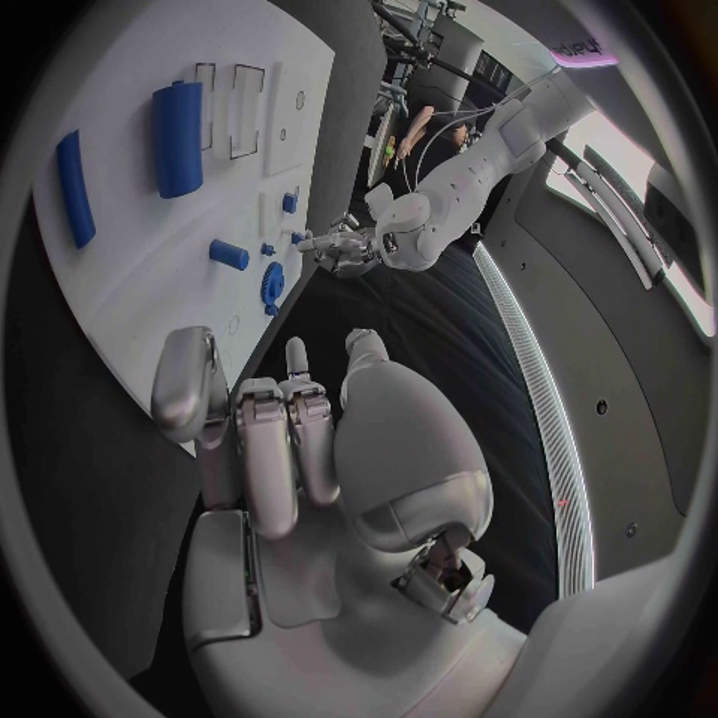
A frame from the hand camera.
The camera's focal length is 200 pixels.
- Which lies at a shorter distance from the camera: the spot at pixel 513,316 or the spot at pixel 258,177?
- The spot at pixel 258,177 is nearer the lens.
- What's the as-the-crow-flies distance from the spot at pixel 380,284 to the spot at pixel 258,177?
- About 3.5 ft, straight-line.
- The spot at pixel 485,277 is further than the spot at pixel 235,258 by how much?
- It's 6.9 ft deeper.
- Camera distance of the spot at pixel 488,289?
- Around 7.0 ft.
